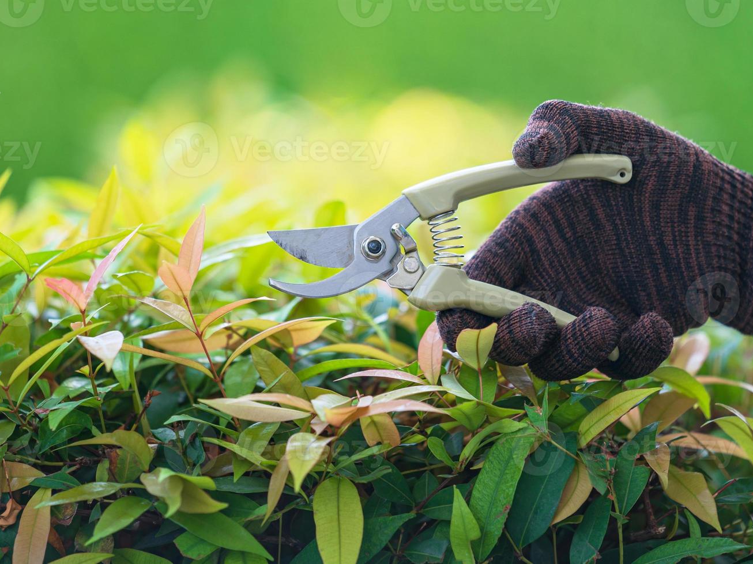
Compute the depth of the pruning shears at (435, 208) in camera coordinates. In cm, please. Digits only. 43.8
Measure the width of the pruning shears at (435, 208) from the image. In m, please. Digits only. 0.065
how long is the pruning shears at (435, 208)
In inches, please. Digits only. 7.4
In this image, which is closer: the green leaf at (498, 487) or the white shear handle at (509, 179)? green leaf
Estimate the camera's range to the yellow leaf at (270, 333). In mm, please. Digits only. 392
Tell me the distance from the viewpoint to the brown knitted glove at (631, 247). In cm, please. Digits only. 48.2
